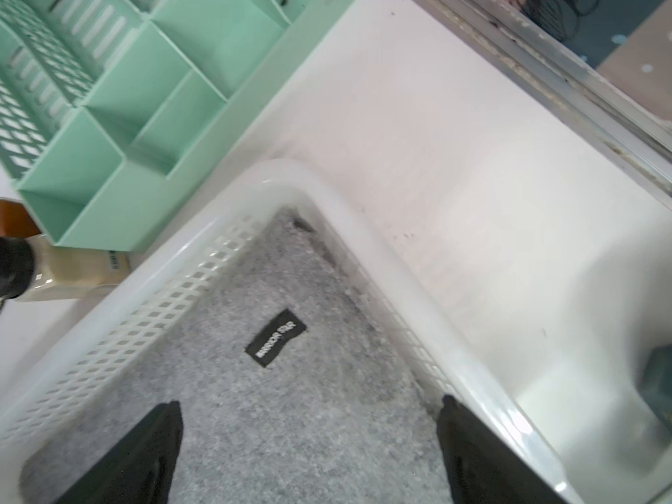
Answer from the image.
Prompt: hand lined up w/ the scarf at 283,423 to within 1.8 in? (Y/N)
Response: N

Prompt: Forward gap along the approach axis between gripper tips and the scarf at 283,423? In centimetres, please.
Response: 6.8 cm or so.

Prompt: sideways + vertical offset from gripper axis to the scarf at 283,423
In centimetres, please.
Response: Shift 1.6 cm to the left and 9.9 cm down.

